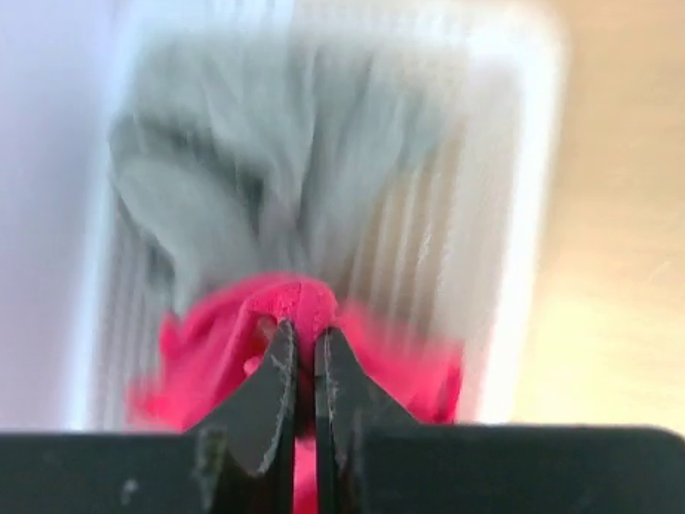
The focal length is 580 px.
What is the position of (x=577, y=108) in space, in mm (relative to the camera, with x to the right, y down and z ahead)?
(159, -101, 399)

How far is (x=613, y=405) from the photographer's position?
1.319ft

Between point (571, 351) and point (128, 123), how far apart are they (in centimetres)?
32.6

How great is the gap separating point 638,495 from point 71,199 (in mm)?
362

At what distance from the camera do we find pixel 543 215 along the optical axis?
15.96 inches

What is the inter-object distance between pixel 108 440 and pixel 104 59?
14.47 inches

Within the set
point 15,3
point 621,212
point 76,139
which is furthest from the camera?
point 621,212

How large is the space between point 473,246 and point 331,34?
0.174 m

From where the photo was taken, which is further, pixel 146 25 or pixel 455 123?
pixel 455 123

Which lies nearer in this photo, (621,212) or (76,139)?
(76,139)

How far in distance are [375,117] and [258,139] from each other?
0.076 metres

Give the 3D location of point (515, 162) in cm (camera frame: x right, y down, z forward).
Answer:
(9.2, -5.1, 31.3)

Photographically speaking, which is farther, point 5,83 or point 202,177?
point 202,177

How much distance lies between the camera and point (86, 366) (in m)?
0.363

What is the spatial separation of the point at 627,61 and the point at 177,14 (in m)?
0.293

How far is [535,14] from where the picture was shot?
40.1cm

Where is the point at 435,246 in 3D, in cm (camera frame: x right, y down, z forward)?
(6.5, -0.7, 41.4)

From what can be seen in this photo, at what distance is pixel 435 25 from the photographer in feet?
1.075

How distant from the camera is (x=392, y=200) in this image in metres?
0.417

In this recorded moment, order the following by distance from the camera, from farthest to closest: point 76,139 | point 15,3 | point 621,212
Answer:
1. point 621,212
2. point 76,139
3. point 15,3

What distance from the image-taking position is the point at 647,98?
0.391 meters

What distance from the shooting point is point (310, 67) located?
35.2 cm

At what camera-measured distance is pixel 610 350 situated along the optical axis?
0.401 metres
